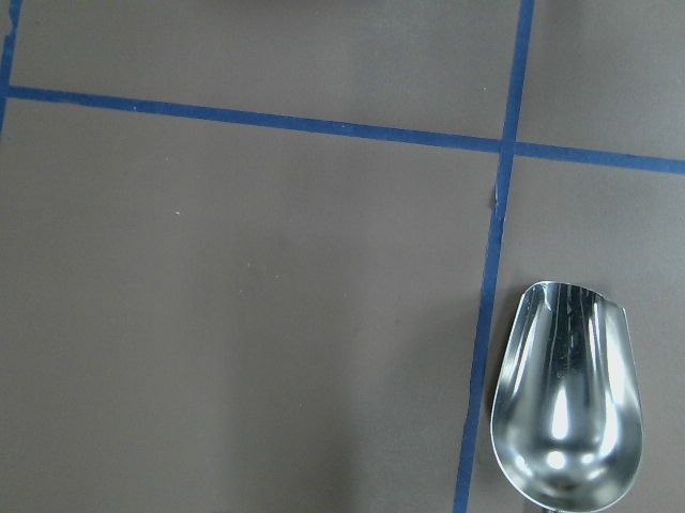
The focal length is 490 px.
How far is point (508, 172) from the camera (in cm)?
36.3
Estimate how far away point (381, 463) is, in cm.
36.4
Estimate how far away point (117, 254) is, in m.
0.38
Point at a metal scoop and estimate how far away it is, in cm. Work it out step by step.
Position in the image: (567, 401)
Endpoints: (493, 397), (639, 397)
Size in the image = 639 − 493 = 146 px
True size ≈ 9.6 cm
Depth = focal length × true size ÷ size in the image = 490 × 9.6 ÷ 146 = 32.2 cm
